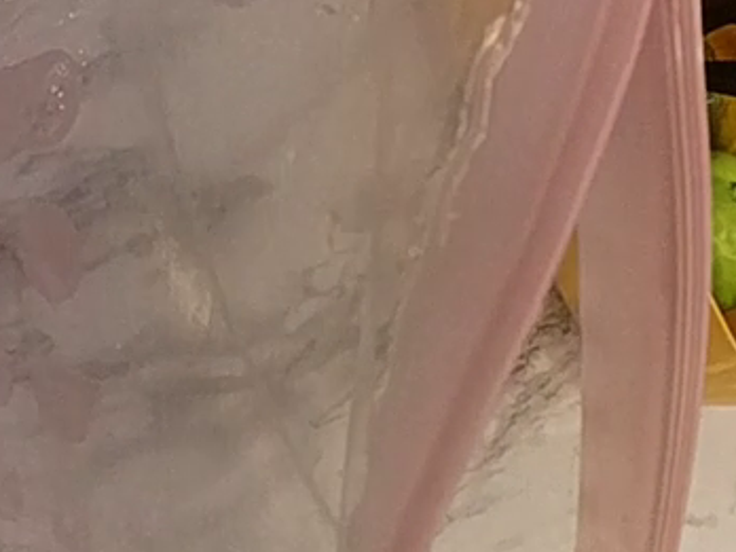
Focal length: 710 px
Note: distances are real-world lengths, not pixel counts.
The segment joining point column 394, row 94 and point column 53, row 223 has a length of 17.2 centimetres.
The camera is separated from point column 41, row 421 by 27.6 centimetres.
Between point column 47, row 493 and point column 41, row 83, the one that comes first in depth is point column 47, row 493.
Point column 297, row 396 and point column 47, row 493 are 11.5 centimetres apart.
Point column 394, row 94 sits 34.1 centimetres from the camera.
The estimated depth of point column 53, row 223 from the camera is 29.8 centimetres.
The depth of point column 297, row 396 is 30.2 centimetres.
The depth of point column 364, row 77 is 34.2 centimetres.
